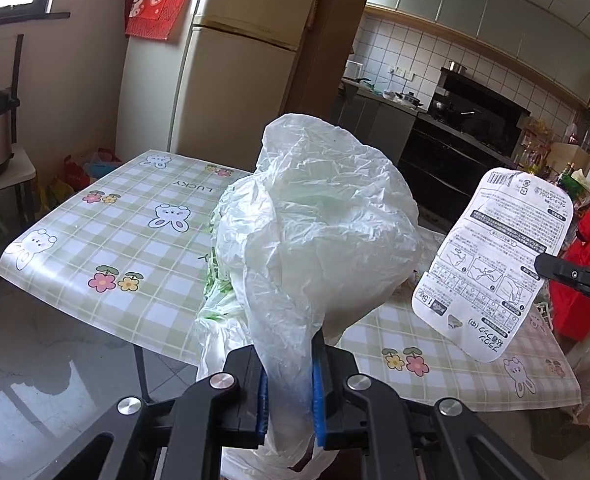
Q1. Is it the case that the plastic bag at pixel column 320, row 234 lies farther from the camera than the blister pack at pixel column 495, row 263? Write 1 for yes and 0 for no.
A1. 0

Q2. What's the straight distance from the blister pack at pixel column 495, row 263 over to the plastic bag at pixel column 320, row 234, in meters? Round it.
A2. About 0.20m

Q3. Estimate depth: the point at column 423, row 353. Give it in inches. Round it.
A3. About 17in

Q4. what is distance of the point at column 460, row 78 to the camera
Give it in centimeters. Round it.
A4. About 210cm

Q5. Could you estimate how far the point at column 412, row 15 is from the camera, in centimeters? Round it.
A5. About 197cm

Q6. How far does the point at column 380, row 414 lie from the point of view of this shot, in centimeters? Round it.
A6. About 6cm

